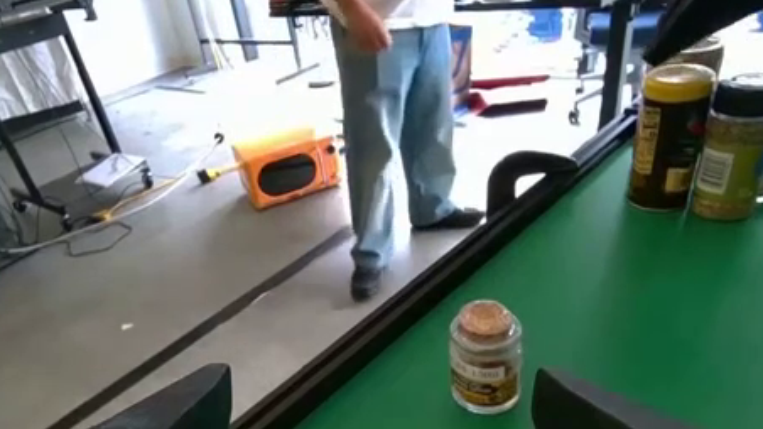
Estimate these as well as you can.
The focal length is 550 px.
Distance and direction, both horizontal and vertical, from the gripper's aim to the lid at column 755, row 93? Report lengths in cm.
right: 29.0 cm / up: 5.9 cm
What's the distance from the claw tips to the small tan-lidded jar at column 485, row 330? Report lengths in cm.
20.1 cm
Give the lateral move that would center the gripper on the yellow-lidded spice jar at column 679, row 85. Report lengths in cm.
right: 25.9 cm
Tell me the distance from the viewpoint to the lid at column 755, row 93. Report lengths in cm.
38.7 cm
How far ahead, along the approach direction, is the yellow-lidded spice jar at column 679, row 85 from the gripper fingers? Report lengths in cm.
36.1 cm
